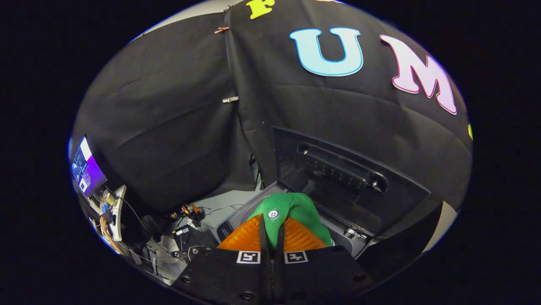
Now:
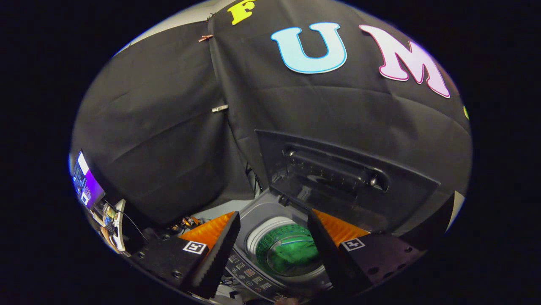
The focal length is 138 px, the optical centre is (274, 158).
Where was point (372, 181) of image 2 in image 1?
[374, 183]
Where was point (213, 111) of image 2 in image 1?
[224, 101]
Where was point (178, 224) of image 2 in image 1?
[176, 212]
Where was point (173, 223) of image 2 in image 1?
[172, 211]
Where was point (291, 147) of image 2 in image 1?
[306, 146]
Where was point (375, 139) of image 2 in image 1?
[378, 144]
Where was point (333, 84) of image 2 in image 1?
[346, 89]
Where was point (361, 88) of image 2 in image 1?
[372, 95]
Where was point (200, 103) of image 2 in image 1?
[211, 94]
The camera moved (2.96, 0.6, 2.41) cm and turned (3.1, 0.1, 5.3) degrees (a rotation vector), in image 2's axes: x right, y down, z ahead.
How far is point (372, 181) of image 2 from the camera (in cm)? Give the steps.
Same point in image 1: (374, 183)
Lens distortion: too large to triangulate
Depth by eye: about 16.2 cm
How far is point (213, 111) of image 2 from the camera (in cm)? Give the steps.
Same point in image 1: (224, 101)
Lens distortion: too large to triangulate
Depth by eye: about 75.4 cm
